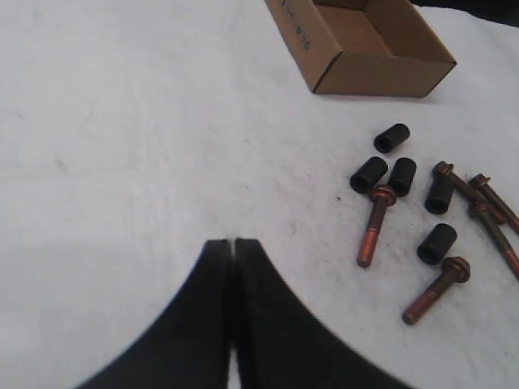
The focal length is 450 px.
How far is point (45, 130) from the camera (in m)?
0.294
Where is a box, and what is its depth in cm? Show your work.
Position in the image: (299, 21)
Edges: (272, 17), (451, 56)
Size in pixels = √((451 − 272)² + (56 − 17)²) = 183 px
Physical size ≈ 18.5 cm
Depth = focal length × physical size ÷ size in pixels = 450 × 18.5 ÷ 183 = 45.5 cm
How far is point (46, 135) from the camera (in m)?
0.291
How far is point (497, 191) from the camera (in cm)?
42.1
